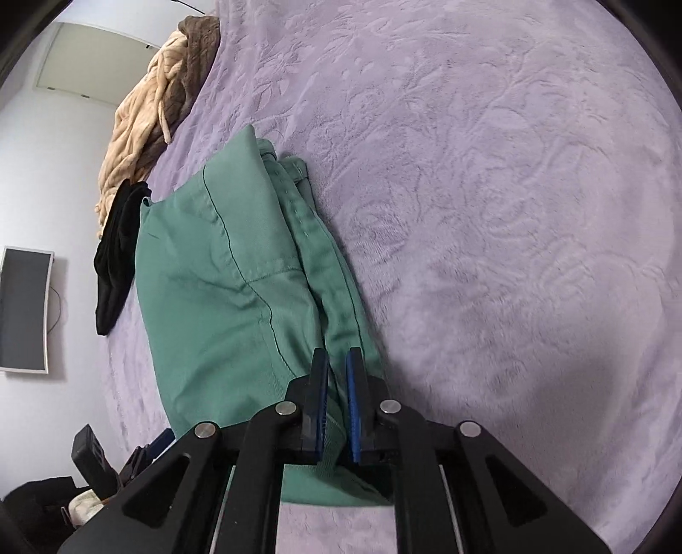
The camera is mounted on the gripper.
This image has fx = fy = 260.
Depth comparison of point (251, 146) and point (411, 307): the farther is point (251, 146).
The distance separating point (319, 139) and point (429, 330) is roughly 16.3 cm.
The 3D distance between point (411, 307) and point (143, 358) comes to 44.5 cm.
